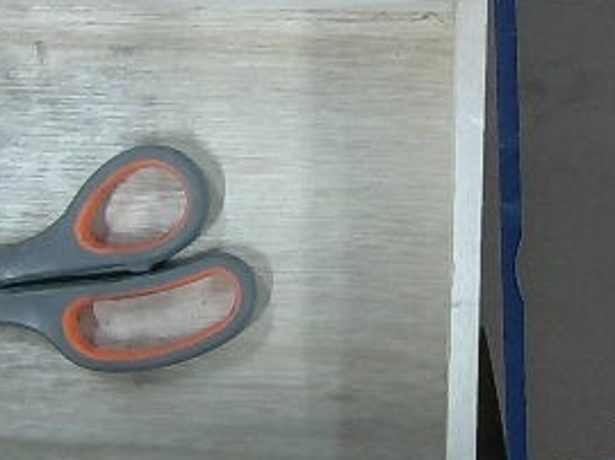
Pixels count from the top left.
Along the camera's viewing axis, pixel column 267, row 417 is 15.4 in out.
The distance between the lens and pixel column 338, row 183 is 14.9 in.
From where the picture was taken, pixel column 233, row 71 is about 15.0 in away.
Between pixel column 203, row 144 and pixel column 486, row 256, the nearer to the camera turns out to be pixel column 203, row 144.
